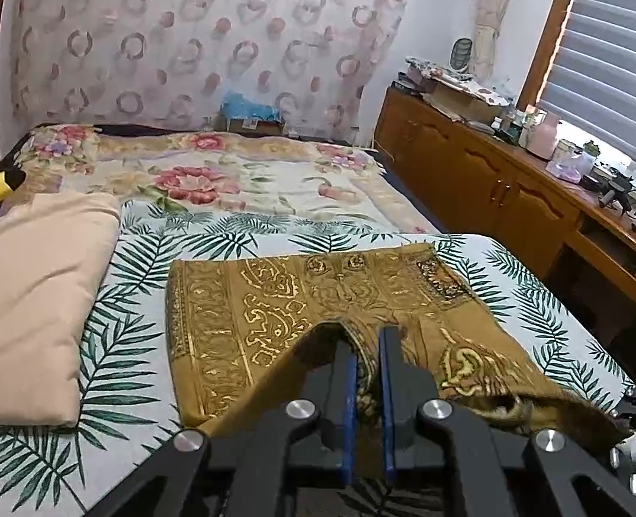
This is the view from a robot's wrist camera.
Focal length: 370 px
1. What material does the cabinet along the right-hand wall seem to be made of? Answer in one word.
Wood
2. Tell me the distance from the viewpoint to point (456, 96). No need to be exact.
approximately 1.7m
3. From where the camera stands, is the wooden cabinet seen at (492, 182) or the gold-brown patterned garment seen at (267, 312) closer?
the gold-brown patterned garment
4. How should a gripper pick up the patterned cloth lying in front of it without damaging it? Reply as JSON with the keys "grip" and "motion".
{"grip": "gentle pinch on a fold or edge", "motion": "lift slowly without dragging or snagging"}
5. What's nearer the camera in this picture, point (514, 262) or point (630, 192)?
point (514, 262)
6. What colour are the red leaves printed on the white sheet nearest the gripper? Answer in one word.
Green
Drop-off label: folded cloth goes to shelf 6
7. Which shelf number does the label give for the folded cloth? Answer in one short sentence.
The folded cloth goes to shelf 6.
